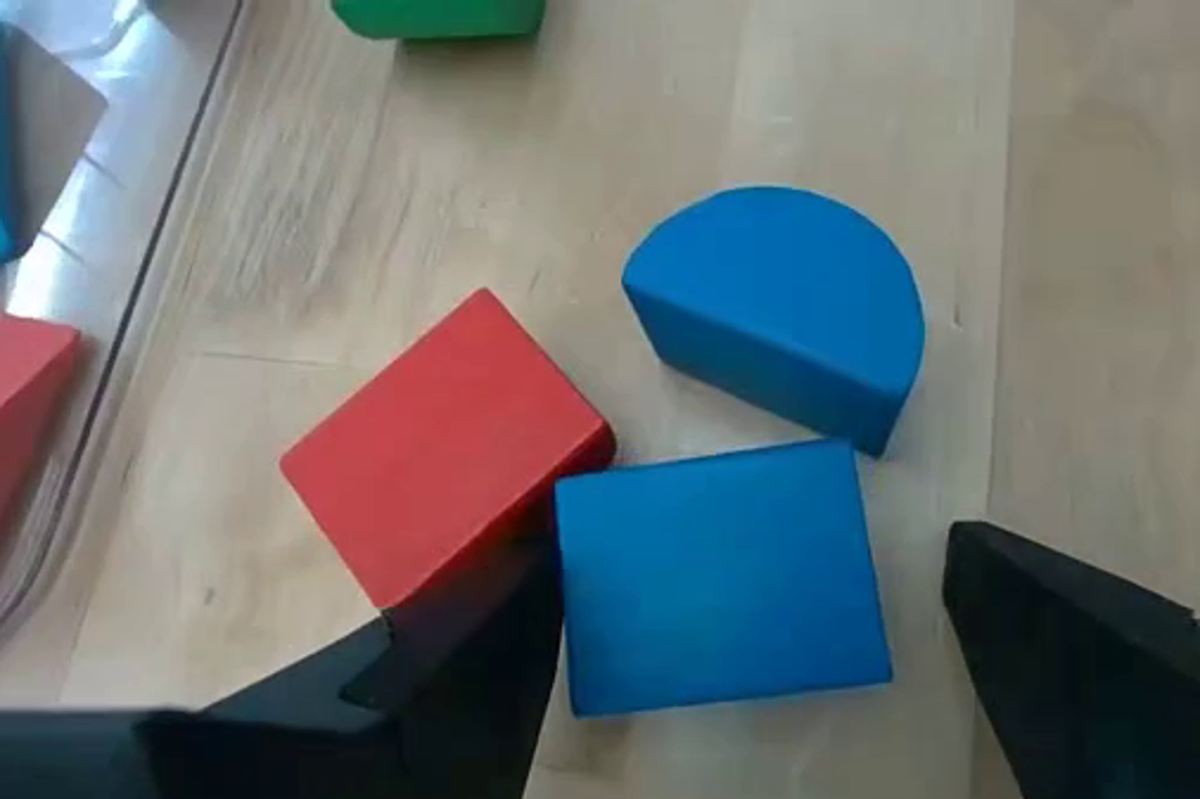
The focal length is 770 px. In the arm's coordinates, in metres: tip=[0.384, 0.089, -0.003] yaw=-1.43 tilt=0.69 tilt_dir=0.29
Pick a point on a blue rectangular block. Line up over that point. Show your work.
Blue rectangular block: at (719, 577)
Spot straight below the gripper: (755, 567)
Gap right in the image ≈ -0.004 m
Gap up in the image ≈ -0.005 m
Image right, in the arm's axes = (cos(yaw), sin(yaw)) = (cos(-1.43), sin(-1.43)) = (0.140, -0.990)
Image up, in the arm's axes = (-sin(yaw), cos(yaw)) = (0.990, 0.140)
Move = gap right * image right + gap up * image up = -0.004 * (0.140, -0.990) + (-0.005) * (0.990, 0.140) = (-0.006, 0.003) m
Target = tip + move = (0.384, 0.089) + (-0.006, 0.003) = (0.378, 0.092) m
Distance to move = sqrt((-0.006)^2 + 0.003^2) = 0.007 m
Lined up before the move (within 0.02 m)? 0.007 < 0.02, so yes
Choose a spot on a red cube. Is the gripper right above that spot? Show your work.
Red cube: at (447, 446)
Spot straight below the gripper: (755, 567)
Gap right in the image ≈ -0.039 m
Gap up in the image ≈ 0.013 m
Image right, in the arm's axes = (cos(yaw), sin(yaw)) = (cos(-1.43), sin(-1.43)) = (0.140, -0.990)
Image up, in the arm's axes = (-sin(yaw), cos(yaw)) = (0.990, 0.140)
Move = gap right * image right + gap up * image up = -0.039 * (0.140, -0.990) + 0.013 * (0.990, 0.140) = (0.007, 0.040) m
Target = tip + move = (0.384, 0.089) + (0.007, 0.040) = (0.391, 0.129) m
Distance to move = sqrt(0.007^2 + 0.040^2) = 0.041 m
Lined up (within 0.02 m)? 0.041 >= 0.02, so no
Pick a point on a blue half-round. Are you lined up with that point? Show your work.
Blue half-round: at (786, 311)
Spot straight below the gripper: (755, 567)
Gap right in the image ≈ 0.006 m
Gap up in the image ≈ 0.025 m
Image right, in the arm's axes = (cos(yaw), sin(yaw)) = (cos(-1.43), sin(-1.43)) = (0.140, -0.990)
Image up, in the arm's axes = (-sin(yaw), cos(yaw)) = (0.990, 0.140)
Move = gap right * image right + gap up * image up = 0.006 * (0.140, -0.990) + 0.025 * (0.990, 0.140) = (0.026, -0.002) m
Target = tip + move = (0.384, 0.089) + (0.026, -0.002) = (0.410, 0.087) m
Distance to move = sqrt(0.026^2 + (-0.002)^2) = 0.026 m
Lined up (within 0.02 m)? 0.026 >= 0.02, so no
